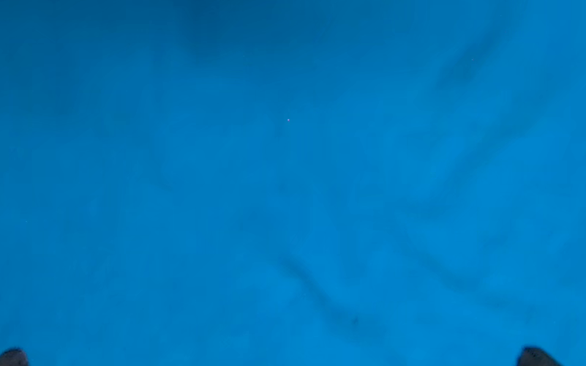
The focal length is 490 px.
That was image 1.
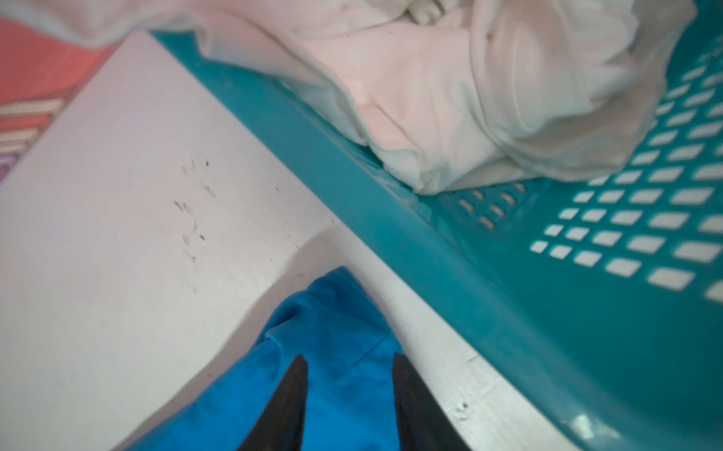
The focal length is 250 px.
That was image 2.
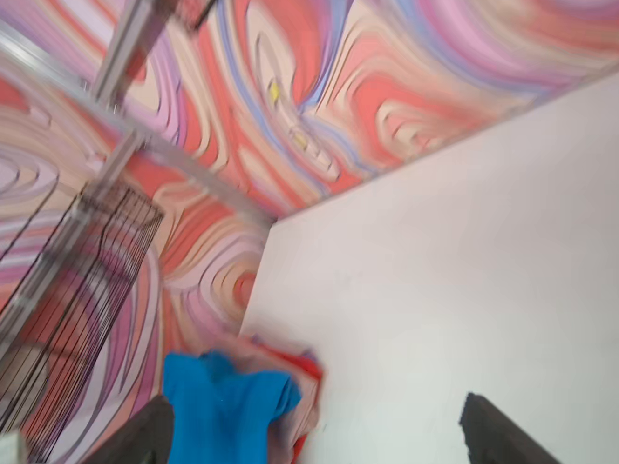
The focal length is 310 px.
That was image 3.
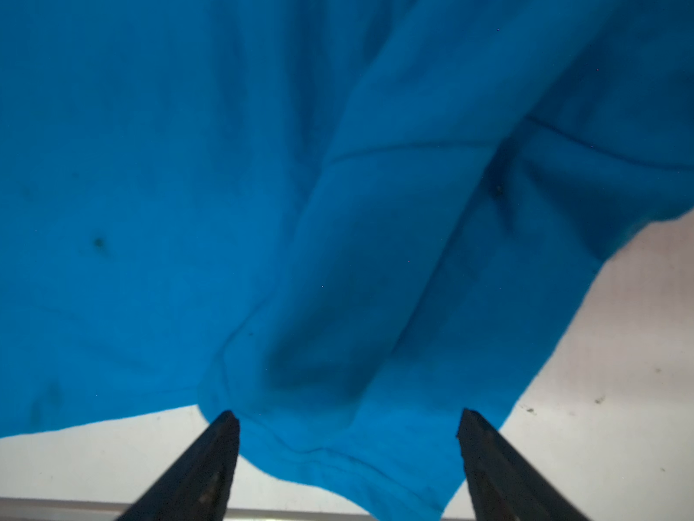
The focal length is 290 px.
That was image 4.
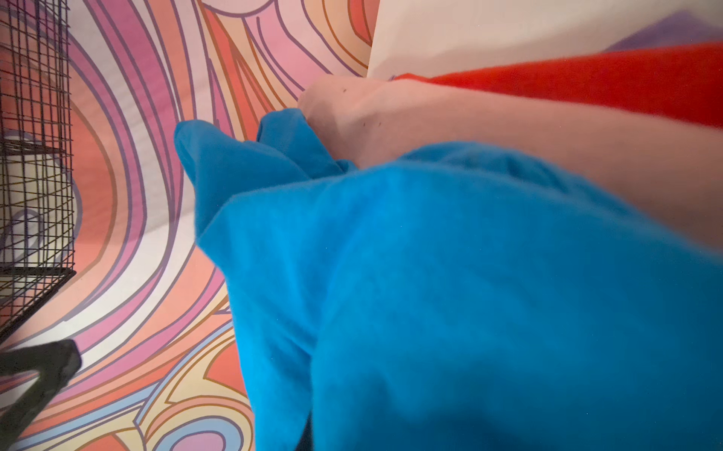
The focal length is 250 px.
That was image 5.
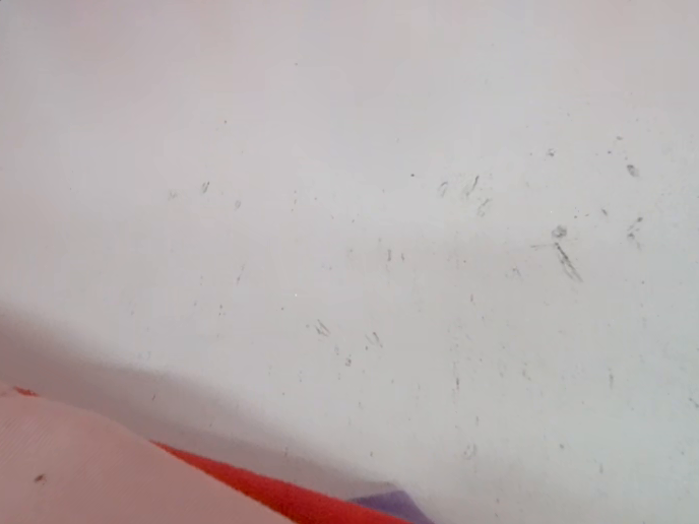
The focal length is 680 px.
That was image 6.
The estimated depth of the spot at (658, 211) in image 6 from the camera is 10.2 inches.
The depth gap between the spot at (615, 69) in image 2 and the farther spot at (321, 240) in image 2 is 2.6 inches.
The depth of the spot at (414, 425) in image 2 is 2.6 inches.
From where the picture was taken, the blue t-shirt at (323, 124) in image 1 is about 8.0 inches away.
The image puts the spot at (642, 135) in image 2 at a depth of 4.5 inches.
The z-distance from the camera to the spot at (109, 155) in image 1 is 7.2 inches.
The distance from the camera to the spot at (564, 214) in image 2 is 5.0 inches.
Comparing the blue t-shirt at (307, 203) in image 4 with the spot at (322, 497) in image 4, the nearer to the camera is the blue t-shirt at (307, 203) in image 4.
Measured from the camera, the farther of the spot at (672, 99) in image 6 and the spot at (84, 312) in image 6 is the spot at (672, 99) in image 6.
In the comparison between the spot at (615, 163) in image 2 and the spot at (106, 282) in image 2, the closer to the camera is the spot at (615, 163) in image 2.
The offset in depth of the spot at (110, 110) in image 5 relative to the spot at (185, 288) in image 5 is -2.5 inches.
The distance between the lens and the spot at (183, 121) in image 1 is 7.4 inches.
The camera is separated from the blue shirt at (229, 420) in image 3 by 17.5 inches.
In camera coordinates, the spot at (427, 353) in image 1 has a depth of 9.2 inches.
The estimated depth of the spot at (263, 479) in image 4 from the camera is 6.2 inches.
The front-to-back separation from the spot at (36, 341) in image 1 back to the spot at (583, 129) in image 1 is 2.0 inches.
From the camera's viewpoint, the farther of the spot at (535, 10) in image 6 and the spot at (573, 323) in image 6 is the spot at (535, 10) in image 6.
